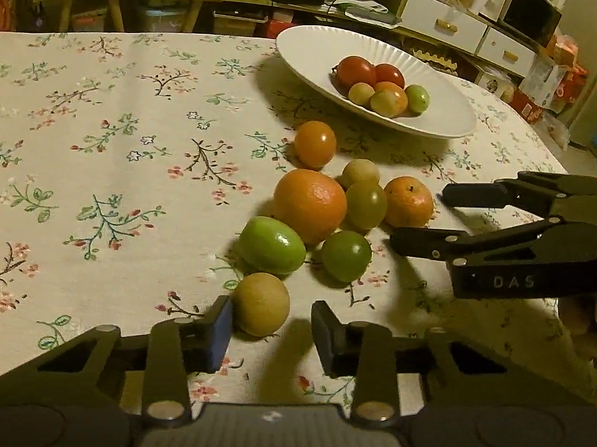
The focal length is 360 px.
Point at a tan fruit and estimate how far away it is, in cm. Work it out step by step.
Pixel: (262, 303)
Edges: (256, 273), (266, 336)
Apparent size = sqrt((266 - 256)**2 + (336 - 273)**2) = 64 px
Physical size ~ 2.9 cm
Depth = focal length * physical size / apparent size = 360 * 2.9 / 64 = 16.3 cm
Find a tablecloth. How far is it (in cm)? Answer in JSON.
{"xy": [44, 185], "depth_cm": 18.3}
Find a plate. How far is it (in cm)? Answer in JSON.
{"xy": [450, 123], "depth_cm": 29.7}
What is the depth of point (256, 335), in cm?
15.4
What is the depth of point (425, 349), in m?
0.086
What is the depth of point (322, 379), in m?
0.152
